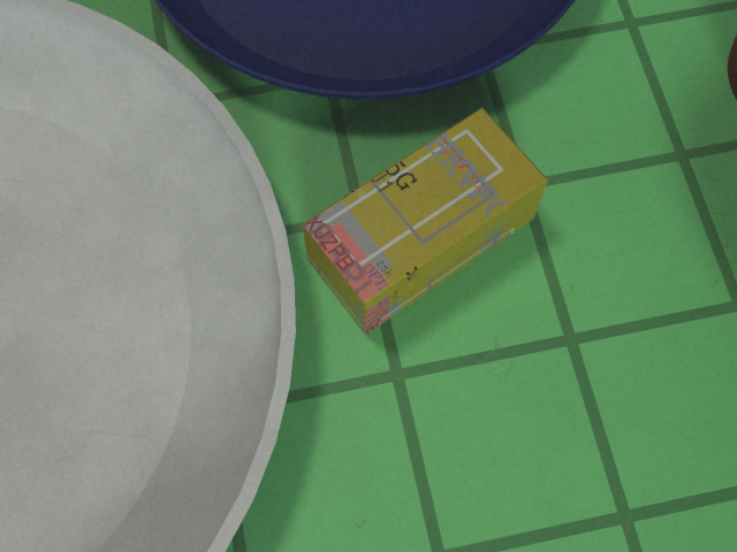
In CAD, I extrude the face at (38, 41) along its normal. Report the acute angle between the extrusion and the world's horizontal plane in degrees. About 54 degrees
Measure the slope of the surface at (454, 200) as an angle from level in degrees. About 0 degrees
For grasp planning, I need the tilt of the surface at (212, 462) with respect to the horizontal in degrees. About 29 degrees
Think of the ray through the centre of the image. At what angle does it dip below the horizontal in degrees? About 68 degrees
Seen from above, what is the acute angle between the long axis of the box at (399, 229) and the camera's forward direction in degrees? About 54 degrees
